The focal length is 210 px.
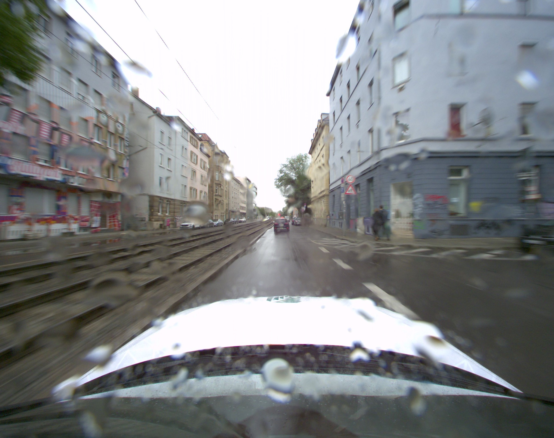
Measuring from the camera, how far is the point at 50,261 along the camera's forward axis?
24.3ft

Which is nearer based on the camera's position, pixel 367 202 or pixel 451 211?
pixel 451 211

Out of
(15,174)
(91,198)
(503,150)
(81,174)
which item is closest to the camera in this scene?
(503,150)

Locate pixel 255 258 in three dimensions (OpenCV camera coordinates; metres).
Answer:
(-0.98, 1.56, 8.08)

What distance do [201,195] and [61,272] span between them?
39.3m

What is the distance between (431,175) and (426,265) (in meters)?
7.02

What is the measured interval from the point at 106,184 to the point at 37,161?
5.91 m

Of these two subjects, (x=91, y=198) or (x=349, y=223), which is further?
(x=91, y=198)

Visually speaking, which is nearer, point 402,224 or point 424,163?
point 424,163

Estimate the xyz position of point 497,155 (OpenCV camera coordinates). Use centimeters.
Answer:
(1158, -328, 1107)

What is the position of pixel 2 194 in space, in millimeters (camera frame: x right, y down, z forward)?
(-18789, -1581, 13994)

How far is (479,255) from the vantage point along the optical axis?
7.45 meters

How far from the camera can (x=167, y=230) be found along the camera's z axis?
2790cm

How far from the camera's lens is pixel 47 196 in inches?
660

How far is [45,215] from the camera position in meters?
16.4

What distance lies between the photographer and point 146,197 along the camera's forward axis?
26599 mm

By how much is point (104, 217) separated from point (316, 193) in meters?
30.2

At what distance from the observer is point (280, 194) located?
176 feet

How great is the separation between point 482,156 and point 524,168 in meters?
2.58

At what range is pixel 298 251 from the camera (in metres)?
9.39

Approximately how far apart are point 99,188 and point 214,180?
3065cm

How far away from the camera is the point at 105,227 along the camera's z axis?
75.9 ft

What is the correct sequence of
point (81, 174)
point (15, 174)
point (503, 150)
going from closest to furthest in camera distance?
point (503, 150), point (15, 174), point (81, 174)
